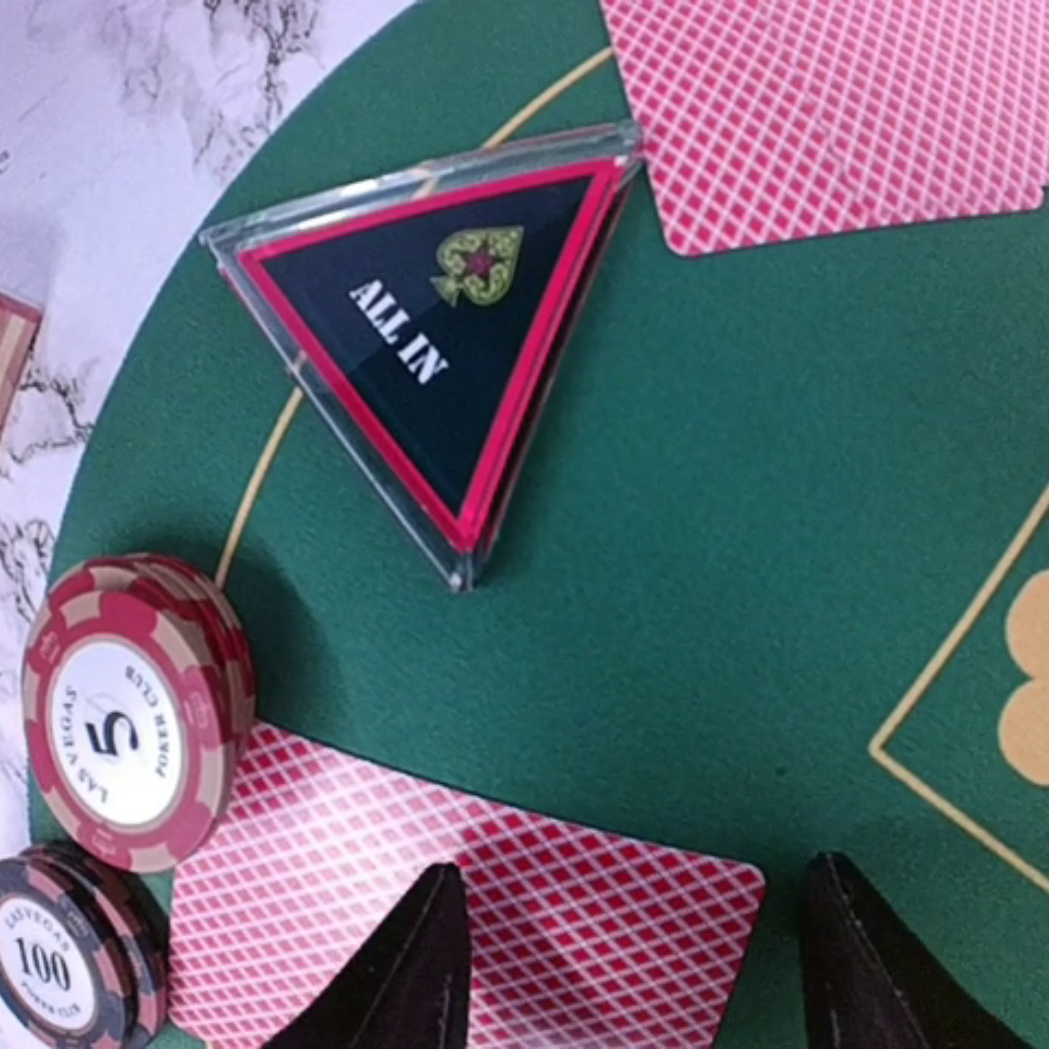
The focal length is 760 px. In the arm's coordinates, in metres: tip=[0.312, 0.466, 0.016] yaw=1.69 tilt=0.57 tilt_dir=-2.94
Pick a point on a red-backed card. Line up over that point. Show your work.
Red-backed card: pixel (610, 938)
Going straight down, the gripper lands at: (637, 896)
Error right in the picture ≈ -0.004 m
Error up in the picture ≈ -0.007 m
Picture right, in the arm's axes = (cos(yaw), sin(yaw)) = (cos(1.69), sin(1.69)) = (-0.119, 0.993)
Picture up, in the arm's axes = (-sin(yaw), cos(yaw)) = (-0.993, -0.119)
Move = error right · picture right + error up · picture up = -0.004 · (-0.119, 0.993) + (-0.007) · (-0.993, -0.119) = (0.007, -0.003) m
New position = tip + move = (0.312, 0.466) + (0.007, -0.003) = (0.319, 0.463) m
Length of the move = √(0.007² + (-0.003)²) = 0.008 m
Lined up to begin with (within 0.02 m)? 0.008 < 0.02, so yes
